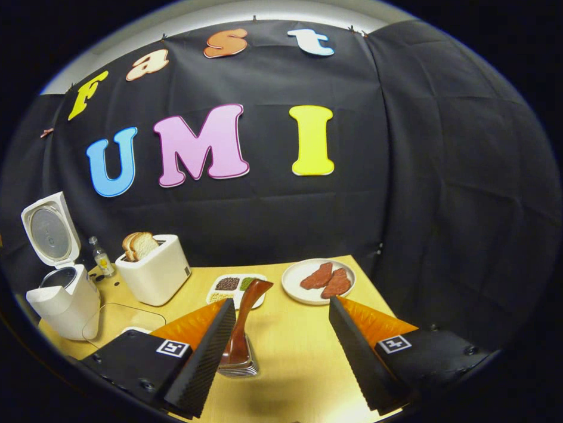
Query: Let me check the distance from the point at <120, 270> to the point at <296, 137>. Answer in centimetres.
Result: approximately 74 cm
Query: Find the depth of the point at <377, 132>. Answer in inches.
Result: approximately 27 in
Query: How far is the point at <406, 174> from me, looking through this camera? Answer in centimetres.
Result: approximately 64 cm
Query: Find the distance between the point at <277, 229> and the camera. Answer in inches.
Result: approximately 28 in
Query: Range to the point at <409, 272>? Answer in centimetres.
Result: approximately 64 cm
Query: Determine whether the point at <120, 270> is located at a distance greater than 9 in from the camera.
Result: yes
